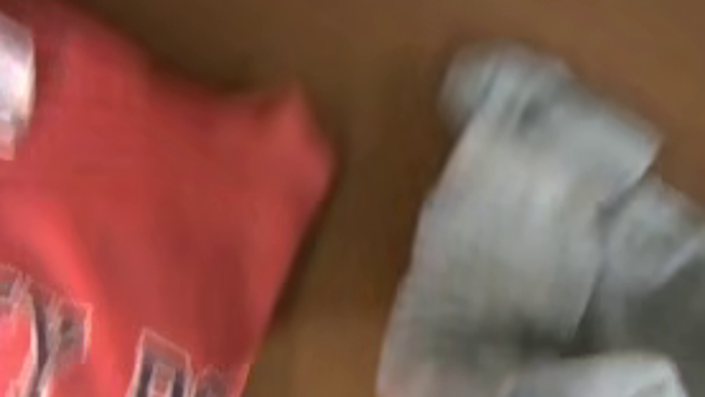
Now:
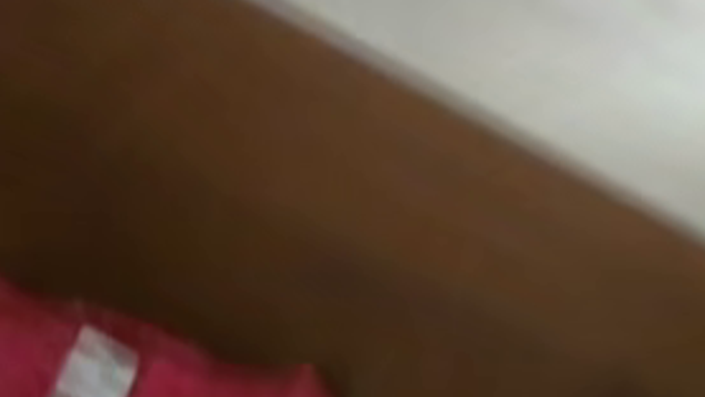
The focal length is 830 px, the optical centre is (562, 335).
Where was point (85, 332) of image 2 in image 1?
out of view
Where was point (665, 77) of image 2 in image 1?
out of view
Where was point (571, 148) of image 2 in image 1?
out of view
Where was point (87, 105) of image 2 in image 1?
out of view
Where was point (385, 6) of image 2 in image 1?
out of view
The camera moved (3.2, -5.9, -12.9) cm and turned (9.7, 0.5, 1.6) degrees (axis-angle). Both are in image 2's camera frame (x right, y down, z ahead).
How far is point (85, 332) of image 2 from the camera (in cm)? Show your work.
Same point in image 1: out of view, so can't triangulate
Estimated depth ≈ 41.9 cm
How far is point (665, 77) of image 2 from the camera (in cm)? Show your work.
Same point in image 1: out of view, so can't triangulate
Estimated depth ≈ 56.5 cm
